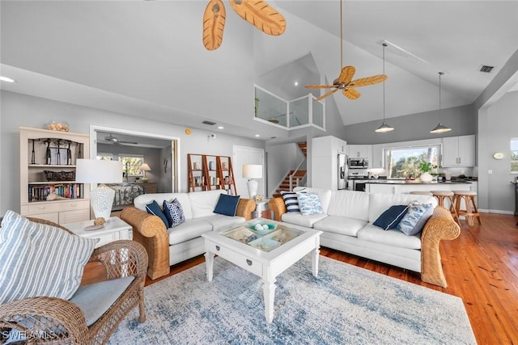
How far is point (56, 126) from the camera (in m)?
2.990
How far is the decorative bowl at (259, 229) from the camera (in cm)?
234.0
